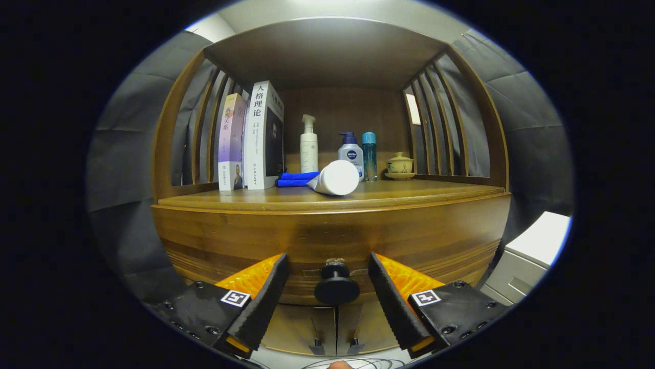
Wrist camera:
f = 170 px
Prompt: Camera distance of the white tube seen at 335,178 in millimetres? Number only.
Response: 161

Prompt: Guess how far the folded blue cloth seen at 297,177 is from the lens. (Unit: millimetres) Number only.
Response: 329

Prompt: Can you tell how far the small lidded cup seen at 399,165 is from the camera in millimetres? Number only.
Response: 409

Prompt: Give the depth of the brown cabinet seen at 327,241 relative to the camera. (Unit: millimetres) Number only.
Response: 142

